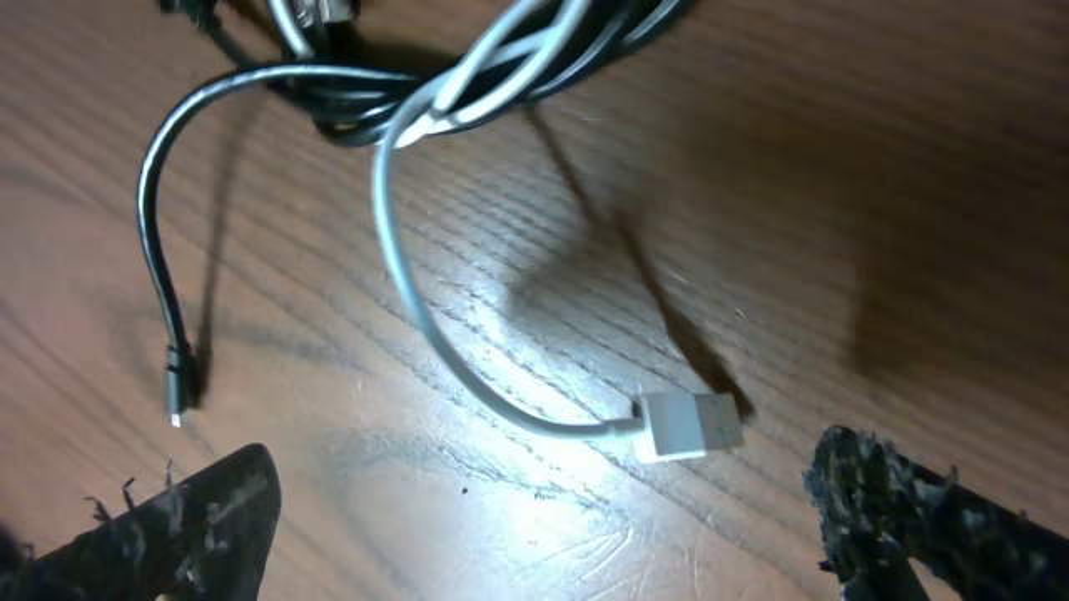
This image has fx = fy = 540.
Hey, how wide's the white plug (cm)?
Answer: 1.4 cm
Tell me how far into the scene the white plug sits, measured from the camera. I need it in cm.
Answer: 11.6 cm
